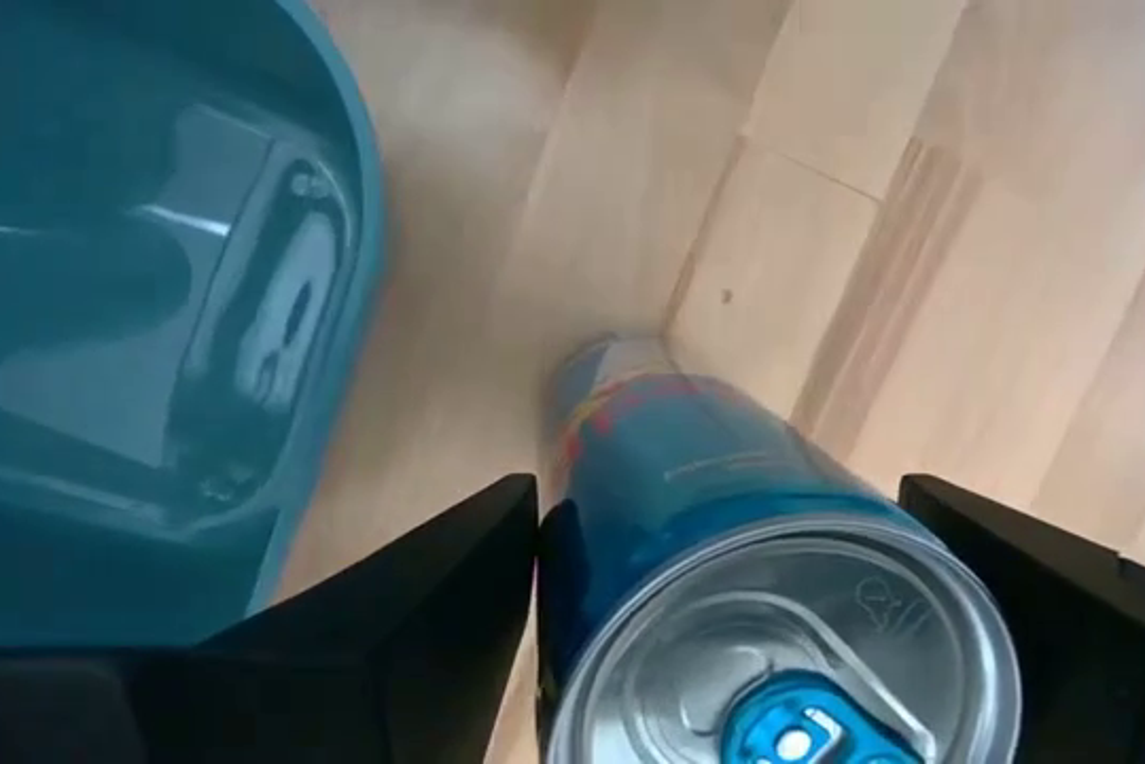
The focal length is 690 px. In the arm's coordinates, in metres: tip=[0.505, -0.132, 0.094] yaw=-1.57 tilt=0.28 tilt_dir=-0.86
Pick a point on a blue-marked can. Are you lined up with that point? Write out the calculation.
Blue-marked can: at (774, 633)
Where the gripper would land: (733, 508)
Error right in the picture ≈ -0.007 m (measured in the arm's xy plane; from this camera angle, the point appears right of the landing spot)
Error up in the picture ≈ -0.001 m
Picture right, in the arm's axes = (cos(yaw), sin(yaw)) = (cos(-1.57), sin(-1.57)) = (0.001, -1.000)
Picture up, in the arm's axes = (-sin(yaw), cos(yaw)) = (1.000, 0.001)
Move = error right × picture right + error up × picture up = -0.007 × (0.001, -1.000) + (-0.001) × (1.000, 0.001) = (-0.001, 0.007) m
Target = tip + move = (0.505, -0.132) + (-0.001, 0.007) = (0.504, -0.125) m
Distance to move = √((-0.001)² + 0.007²) = 0.007 m
Lined up (within 0.02 m)? 0.007 < 0.02, so yes
